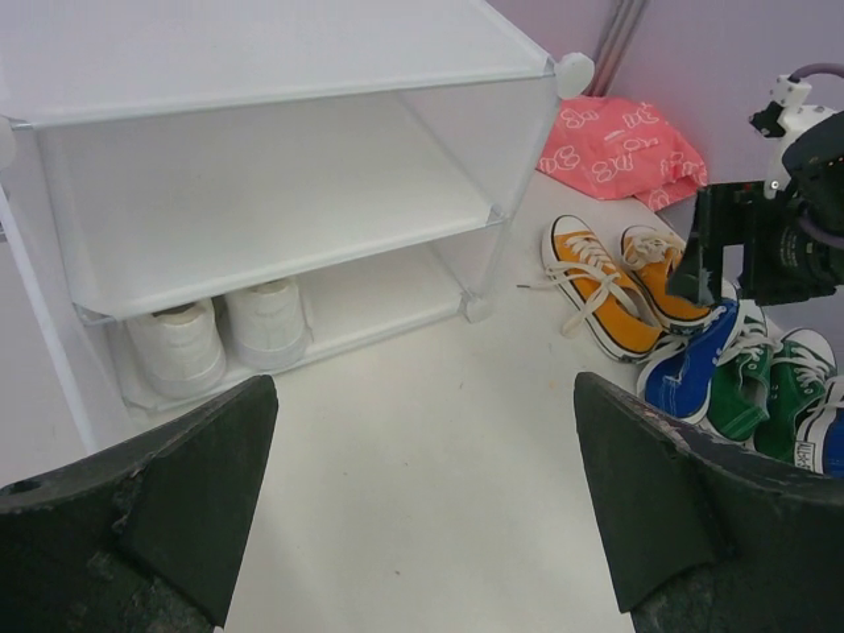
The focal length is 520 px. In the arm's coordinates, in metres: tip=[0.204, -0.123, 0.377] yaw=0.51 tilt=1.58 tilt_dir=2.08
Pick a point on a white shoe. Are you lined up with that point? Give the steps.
White shoe: at (177, 343)
Going straight down, the gripper lands at: (352, 617)
Offset right in the picture ≈ -0.173 m
Offset up in the picture ≈ 0.186 m
Picture right, in the arm's axes = (cos(yaw), sin(yaw)) = (cos(0.51), sin(0.51)) = (0.873, 0.488)
Picture up, in the arm's axes = (-sin(yaw), cos(yaw)) = (-0.488, 0.873)
Move = offset right · picture right + offset up · picture up = -0.173 · (0.873, 0.488) + 0.186 · (-0.488, 0.873) = (-0.242, 0.078) m
Target = tip + move = (0.204, -0.123) + (-0.242, 0.078) = (-0.038, -0.045) m
Length of the move = √((-0.242)² + 0.078²) = 0.254 m
Lined up (within 0.02 m)? 0.254 ≥ 0.02, so no
